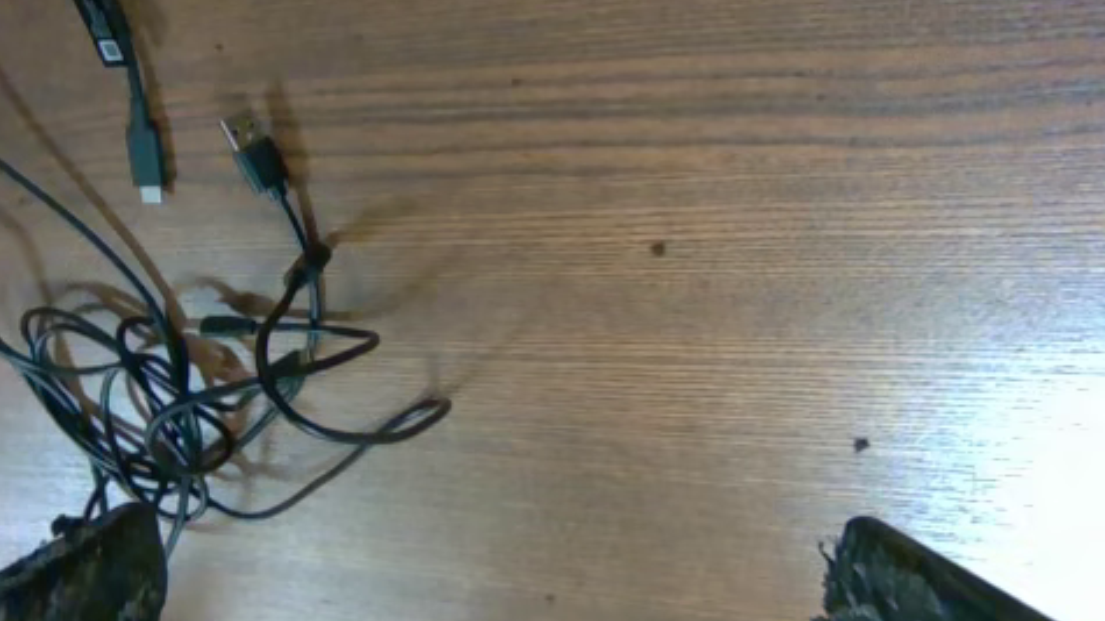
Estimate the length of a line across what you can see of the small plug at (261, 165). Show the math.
Real span: about 3.5 cm
Edge pixels: (238, 118), (278, 199)
Span in pixels = sqrt((278 - 238)^2 + (199 - 118)^2) = 90 px
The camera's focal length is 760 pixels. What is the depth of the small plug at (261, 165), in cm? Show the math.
Distance from the camera = focal length * real span / span in pixels = 760 * 3.5 / 90 = 29.6 cm
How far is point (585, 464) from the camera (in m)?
0.29
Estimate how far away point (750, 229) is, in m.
0.24
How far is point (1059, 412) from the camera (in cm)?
23.4
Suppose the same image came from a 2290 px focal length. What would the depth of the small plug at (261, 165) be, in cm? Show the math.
Distance from the camera = focal length * real span / span in pixels = 2290 * 3.5 / 90 = 89.1 cm
